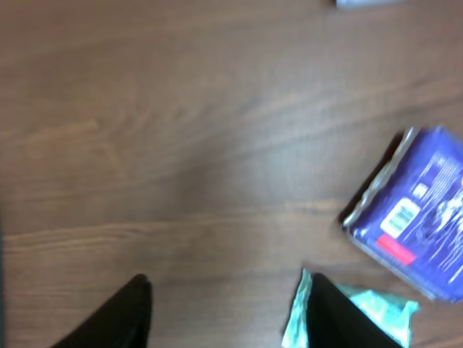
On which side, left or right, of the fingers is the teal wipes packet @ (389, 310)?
right
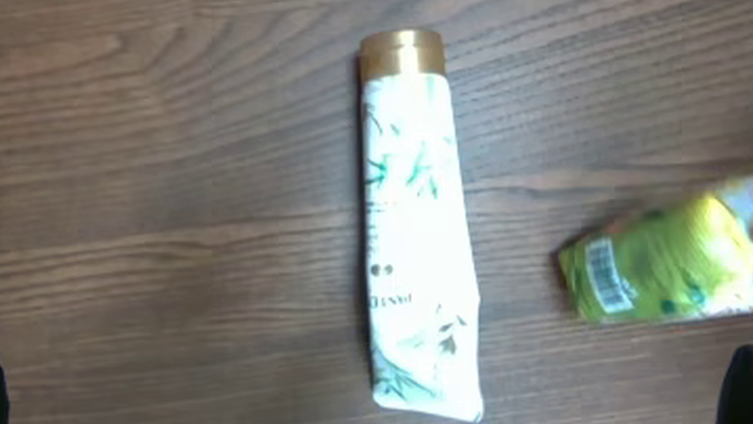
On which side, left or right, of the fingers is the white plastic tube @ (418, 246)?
right
